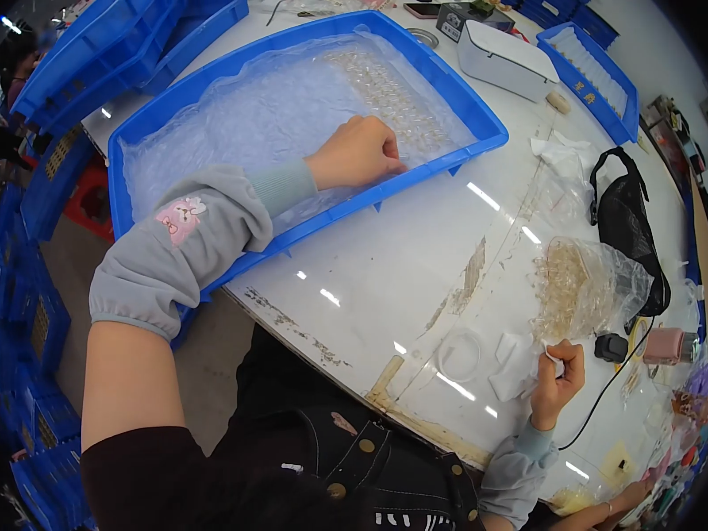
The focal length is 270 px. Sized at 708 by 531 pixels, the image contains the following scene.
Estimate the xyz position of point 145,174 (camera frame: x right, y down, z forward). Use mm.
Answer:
(-351, -161, 343)

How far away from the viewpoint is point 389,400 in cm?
31.8

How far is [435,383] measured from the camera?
322 millimetres

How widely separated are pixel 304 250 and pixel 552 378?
14.05 inches

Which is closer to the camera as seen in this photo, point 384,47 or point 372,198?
point 372,198

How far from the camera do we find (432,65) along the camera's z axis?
1.089 feet

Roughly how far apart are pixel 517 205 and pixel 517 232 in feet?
0.148

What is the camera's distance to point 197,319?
96.4cm

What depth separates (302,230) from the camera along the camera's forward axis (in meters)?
0.274

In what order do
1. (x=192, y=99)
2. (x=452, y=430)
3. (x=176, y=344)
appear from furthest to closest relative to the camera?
(x=176, y=344) → (x=192, y=99) → (x=452, y=430)

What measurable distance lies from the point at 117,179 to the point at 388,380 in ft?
1.657

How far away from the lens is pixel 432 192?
359 millimetres

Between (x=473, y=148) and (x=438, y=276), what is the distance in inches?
6.74

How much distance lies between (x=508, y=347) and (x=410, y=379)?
0.489 feet

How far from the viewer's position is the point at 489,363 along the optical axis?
0.327 m

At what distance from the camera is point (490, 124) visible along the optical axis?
0.309 metres

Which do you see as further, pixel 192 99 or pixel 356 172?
pixel 192 99

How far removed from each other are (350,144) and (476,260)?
22.4 centimetres

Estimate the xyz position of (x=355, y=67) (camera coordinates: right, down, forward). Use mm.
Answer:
(8, -344, 380)

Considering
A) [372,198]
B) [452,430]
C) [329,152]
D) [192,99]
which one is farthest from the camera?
[192,99]

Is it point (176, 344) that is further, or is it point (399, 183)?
point (176, 344)

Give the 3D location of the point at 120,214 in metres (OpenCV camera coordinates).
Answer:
(-0.337, -0.078, 0.281)

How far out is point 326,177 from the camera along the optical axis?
250mm
